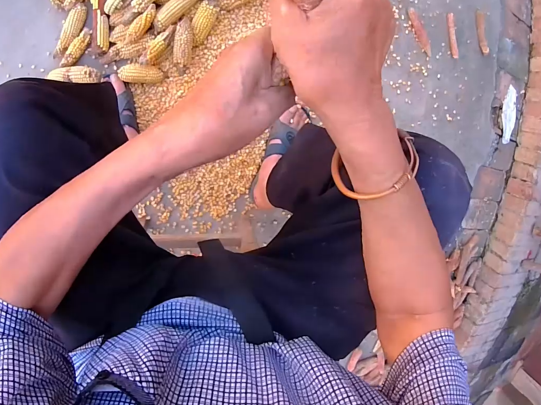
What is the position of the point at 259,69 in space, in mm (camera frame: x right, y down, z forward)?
(-8, -89, 205)

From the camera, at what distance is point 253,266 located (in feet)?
1.347

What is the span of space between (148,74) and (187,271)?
425 mm

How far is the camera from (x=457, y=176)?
289 millimetres

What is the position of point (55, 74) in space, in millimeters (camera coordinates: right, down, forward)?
(-467, -265, 543)

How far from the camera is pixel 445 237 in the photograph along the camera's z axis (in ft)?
0.999

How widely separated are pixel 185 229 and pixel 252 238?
18.3 centimetres

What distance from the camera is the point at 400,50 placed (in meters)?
0.713

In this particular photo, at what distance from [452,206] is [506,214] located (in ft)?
2.962

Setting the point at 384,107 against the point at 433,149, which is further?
the point at 433,149

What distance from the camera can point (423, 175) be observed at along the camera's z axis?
0.976 feet

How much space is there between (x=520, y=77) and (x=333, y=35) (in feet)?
3.684

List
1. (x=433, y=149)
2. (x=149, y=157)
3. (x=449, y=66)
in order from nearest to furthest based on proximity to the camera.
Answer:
1. (x=149, y=157)
2. (x=433, y=149)
3. (x=449, y=66)

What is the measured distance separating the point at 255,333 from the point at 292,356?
2.98 inches

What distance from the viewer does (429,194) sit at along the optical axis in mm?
296

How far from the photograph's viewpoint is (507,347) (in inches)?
45.90

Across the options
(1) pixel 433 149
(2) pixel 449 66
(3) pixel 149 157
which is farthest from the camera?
(2) pixel 449 66

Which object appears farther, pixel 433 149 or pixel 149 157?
pixel 433 149

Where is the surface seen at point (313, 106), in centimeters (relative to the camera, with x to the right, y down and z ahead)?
(2.8, -6.2, 20.2)

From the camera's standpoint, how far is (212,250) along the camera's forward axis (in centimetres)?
42.6

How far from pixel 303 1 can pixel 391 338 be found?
1.019 feet

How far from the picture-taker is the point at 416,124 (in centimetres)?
79.8
